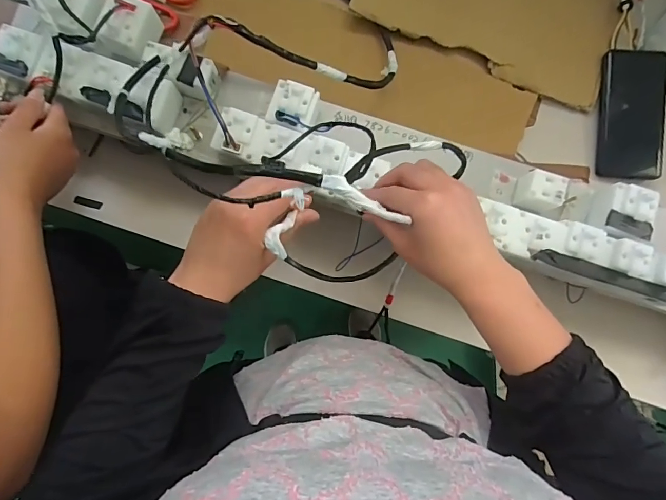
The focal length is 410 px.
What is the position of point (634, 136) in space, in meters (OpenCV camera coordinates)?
(0.394, -0.147, 0.537)

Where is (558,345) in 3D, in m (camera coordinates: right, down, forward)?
(0.174, 0.073, 0.317)

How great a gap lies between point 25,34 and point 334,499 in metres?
0.509

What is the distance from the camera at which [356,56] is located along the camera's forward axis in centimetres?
54.0

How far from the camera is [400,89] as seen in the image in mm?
533

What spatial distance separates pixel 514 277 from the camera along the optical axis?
0.330 meters

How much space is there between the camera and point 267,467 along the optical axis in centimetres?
20.9

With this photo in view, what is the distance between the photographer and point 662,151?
1.744ft

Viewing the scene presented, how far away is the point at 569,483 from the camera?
0.294m

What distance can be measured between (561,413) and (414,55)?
1.437ft

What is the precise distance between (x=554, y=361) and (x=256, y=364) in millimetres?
286

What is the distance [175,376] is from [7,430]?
10.8cm

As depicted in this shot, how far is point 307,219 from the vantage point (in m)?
0.368

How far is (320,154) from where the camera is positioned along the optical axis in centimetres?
41.1

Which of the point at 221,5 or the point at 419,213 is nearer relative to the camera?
the point at 419,213

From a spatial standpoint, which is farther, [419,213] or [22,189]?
[22,189]

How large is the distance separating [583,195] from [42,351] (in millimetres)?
543

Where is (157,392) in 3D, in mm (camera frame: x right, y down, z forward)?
(-137, 111, 315)

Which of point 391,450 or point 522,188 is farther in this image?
point 522,188

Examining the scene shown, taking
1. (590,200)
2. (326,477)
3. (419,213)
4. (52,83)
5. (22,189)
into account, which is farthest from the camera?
(590,200)

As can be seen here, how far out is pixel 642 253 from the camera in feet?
1.290

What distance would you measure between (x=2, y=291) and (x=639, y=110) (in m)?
0.723

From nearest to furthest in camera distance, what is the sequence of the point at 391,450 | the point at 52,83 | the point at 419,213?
the point at 391,450
the point at 419,213
the point at 52,83
